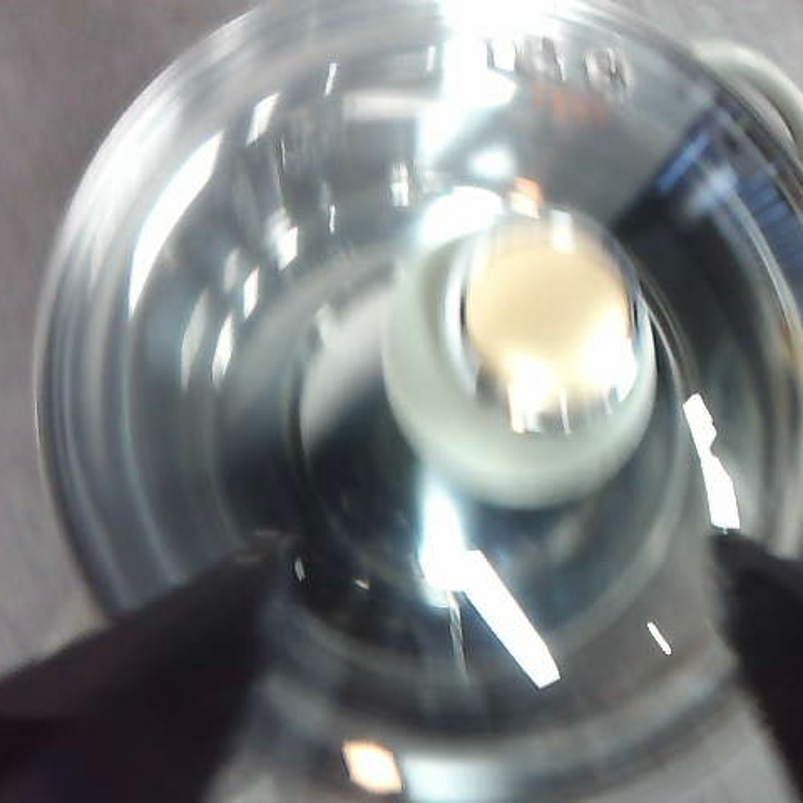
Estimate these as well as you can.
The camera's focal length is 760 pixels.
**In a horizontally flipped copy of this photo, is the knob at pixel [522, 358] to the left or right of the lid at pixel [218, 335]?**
Left.

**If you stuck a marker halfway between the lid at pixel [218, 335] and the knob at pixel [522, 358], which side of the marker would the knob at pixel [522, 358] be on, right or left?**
Right.

